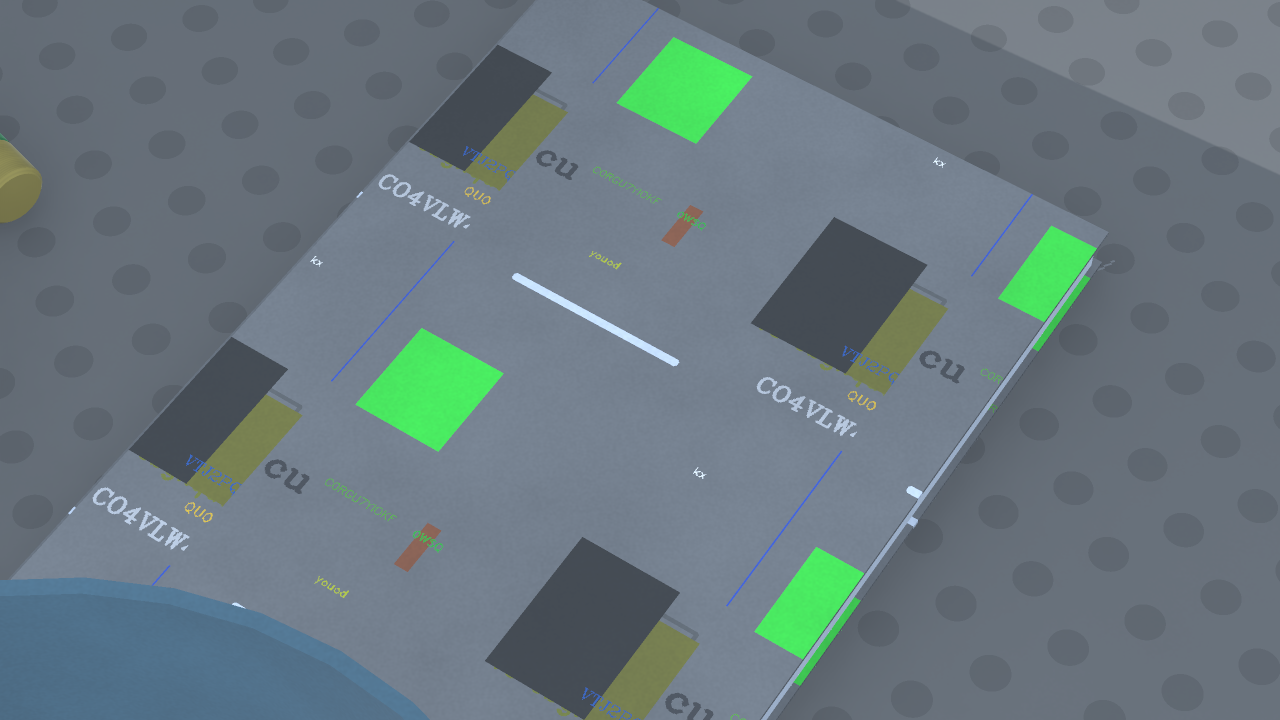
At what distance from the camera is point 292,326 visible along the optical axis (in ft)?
1.97

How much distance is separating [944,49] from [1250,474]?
12.6 centimetres

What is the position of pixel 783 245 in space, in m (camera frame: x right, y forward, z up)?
(0.030, 0.613, 0.024)

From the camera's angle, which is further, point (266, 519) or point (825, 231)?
point (825, 231)

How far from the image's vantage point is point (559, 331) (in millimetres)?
600

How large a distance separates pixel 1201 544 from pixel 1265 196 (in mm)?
92

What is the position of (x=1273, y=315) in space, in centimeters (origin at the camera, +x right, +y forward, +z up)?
(13.4, 61.7, 0.9)

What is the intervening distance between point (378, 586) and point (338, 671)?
10.6 centimetres

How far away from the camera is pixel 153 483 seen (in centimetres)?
57.8

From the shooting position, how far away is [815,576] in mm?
566

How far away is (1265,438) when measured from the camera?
1.966 feet

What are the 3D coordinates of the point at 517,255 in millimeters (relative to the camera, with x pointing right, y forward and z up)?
(-26, 611, 22)

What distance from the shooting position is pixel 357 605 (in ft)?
1.84

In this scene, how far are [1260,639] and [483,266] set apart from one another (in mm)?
175

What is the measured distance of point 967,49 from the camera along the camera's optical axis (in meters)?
0.66

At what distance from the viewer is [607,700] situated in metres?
0.55

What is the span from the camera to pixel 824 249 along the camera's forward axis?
612 mm

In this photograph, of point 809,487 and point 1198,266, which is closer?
point 809,487

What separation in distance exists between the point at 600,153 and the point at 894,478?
101 mm

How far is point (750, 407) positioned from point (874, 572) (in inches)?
1.64
